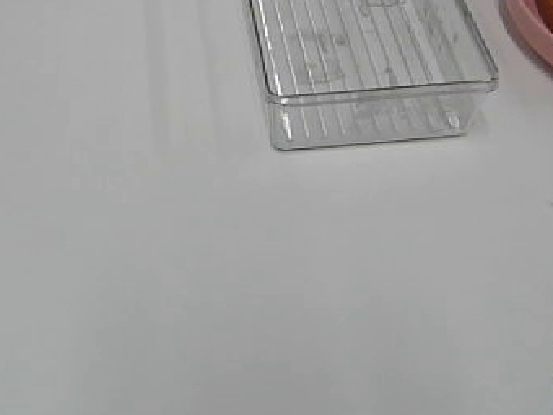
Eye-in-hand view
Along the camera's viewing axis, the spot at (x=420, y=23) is 555 mm out.
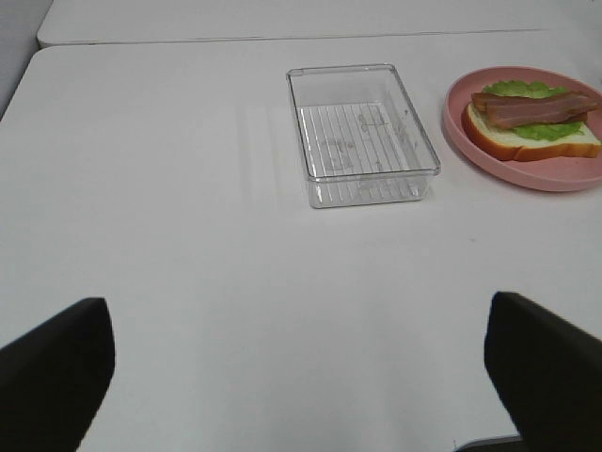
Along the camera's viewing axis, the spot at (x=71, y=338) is 100 mm out.
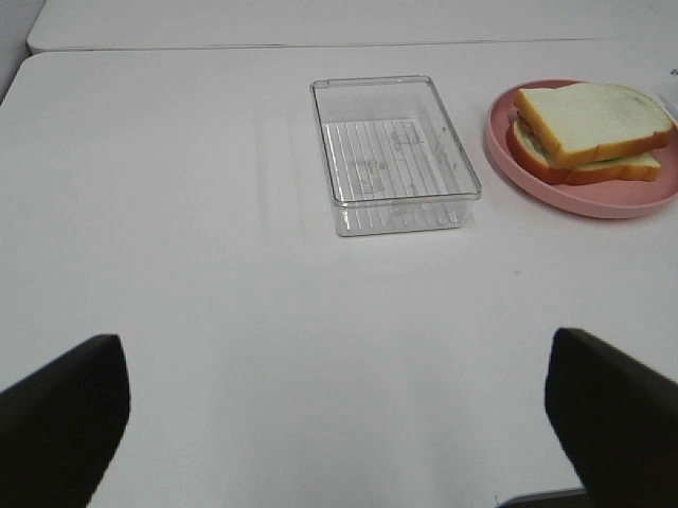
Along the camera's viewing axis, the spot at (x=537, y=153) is 537 mm out.
